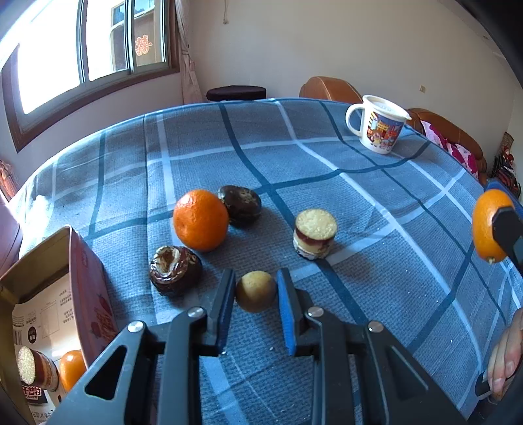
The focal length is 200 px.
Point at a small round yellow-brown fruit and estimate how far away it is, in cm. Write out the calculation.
Pixel: (256, 292)
Endpoints: (256, 270), (256, 313)
Size in pixels = 313 - 270 = 43 px
Physical size ≈ 2.5 cm
Distance from the camera = focal length * physical size / size in pixels = 200 * 2.5 / 43 = 11.6 cm
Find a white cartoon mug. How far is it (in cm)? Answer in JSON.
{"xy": [377, 124], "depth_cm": 27.8}
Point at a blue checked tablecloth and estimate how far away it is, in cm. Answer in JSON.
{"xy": [375, 203], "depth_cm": 19.8}
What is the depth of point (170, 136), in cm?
26.0
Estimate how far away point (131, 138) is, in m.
0.243
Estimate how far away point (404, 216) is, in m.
0.193
